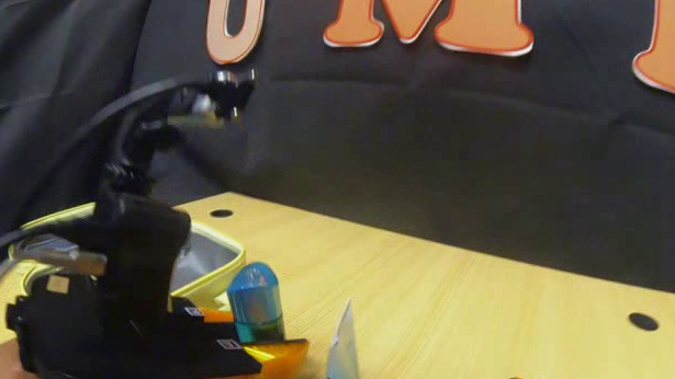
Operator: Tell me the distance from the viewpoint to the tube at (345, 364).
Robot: About 217 millimetres
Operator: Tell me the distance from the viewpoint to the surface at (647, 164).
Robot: About 362 millimetres
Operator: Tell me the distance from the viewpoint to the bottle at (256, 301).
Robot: About 209 millimetres
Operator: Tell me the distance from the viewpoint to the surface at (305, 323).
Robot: About 386 millimetres
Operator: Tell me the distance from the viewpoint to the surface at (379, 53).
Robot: About 547 millimetres
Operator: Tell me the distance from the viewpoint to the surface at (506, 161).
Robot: About 491 millimetres
